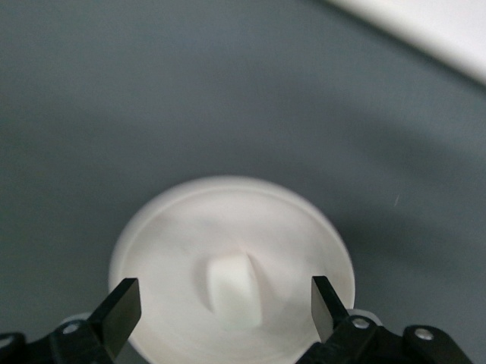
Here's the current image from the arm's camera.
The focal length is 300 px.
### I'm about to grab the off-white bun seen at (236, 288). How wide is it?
I'd say 0.046 m.

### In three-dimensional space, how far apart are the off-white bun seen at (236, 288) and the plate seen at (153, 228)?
It's about 0.093 m.

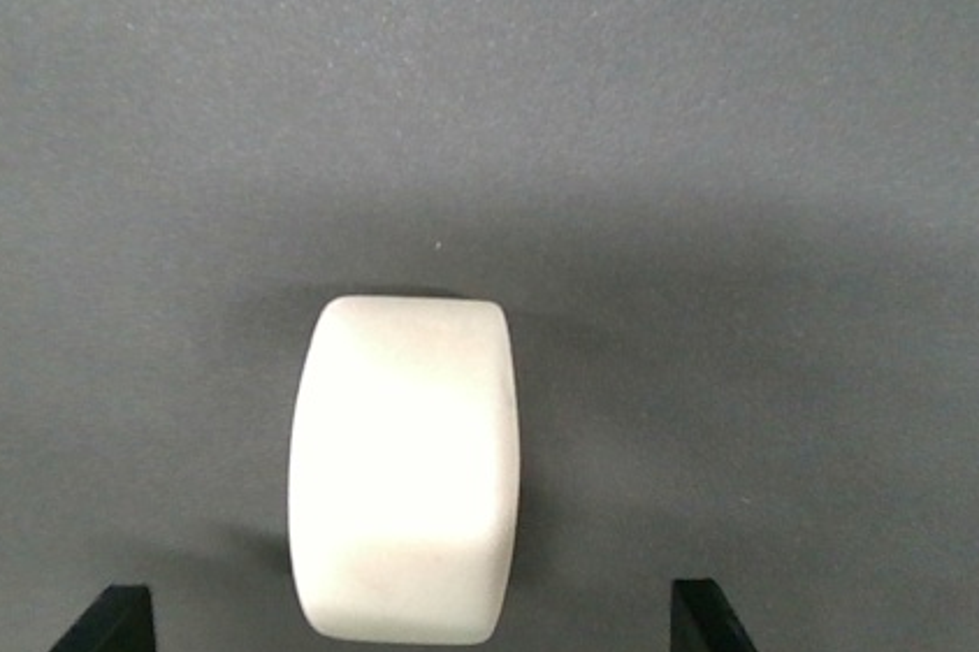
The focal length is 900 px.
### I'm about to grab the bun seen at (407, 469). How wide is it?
I'd say 0.035 m.

